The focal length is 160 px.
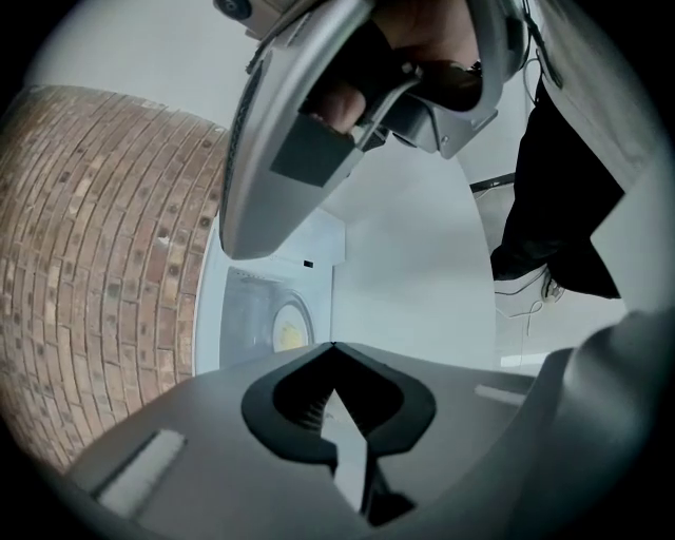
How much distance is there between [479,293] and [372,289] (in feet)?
0.551

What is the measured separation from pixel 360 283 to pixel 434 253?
14.3 cm

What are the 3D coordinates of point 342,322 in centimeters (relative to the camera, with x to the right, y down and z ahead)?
(0.9, 11.1, 32.0)

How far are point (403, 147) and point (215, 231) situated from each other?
37.5 centimetres

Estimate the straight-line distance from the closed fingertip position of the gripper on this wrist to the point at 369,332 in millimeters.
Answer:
181

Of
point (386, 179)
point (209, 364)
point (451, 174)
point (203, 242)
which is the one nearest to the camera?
point (209, 364)

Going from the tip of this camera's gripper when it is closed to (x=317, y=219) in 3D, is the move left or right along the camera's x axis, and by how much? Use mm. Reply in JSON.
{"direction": "left", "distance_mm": 44}

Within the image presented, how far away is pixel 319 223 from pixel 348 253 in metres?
0.093

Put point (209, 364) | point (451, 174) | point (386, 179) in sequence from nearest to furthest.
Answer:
point (209, 364), point (451, 174), point (386, 179)

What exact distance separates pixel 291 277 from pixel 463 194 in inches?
11.85

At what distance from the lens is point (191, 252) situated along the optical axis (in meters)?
0.376

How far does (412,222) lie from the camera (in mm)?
245

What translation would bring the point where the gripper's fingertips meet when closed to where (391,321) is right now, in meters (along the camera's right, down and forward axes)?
(0.081, 0.033, 0.137)

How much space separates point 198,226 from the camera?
0.395 m

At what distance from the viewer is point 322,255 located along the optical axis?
298 mm

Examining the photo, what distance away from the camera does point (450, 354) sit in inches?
6.87

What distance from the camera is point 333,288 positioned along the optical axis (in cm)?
34.9

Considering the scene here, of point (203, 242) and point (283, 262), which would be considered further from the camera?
point (203, 242)

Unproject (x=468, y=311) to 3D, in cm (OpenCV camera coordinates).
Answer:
(17.0, 5.6, 17.0)

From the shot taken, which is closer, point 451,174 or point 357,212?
point 451,174

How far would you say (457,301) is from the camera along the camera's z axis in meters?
0.183

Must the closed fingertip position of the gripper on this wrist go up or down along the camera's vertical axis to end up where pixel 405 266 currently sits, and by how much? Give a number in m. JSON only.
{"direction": "up", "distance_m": 0.058}

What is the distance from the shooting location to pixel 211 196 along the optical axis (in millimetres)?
425

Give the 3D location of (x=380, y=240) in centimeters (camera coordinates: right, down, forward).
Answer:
(7.9, -5.2, 28.7)

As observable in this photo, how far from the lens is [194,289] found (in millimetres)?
366

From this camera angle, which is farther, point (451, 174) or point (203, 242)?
point (203, 242)

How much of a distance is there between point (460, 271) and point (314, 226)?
24.2 cm
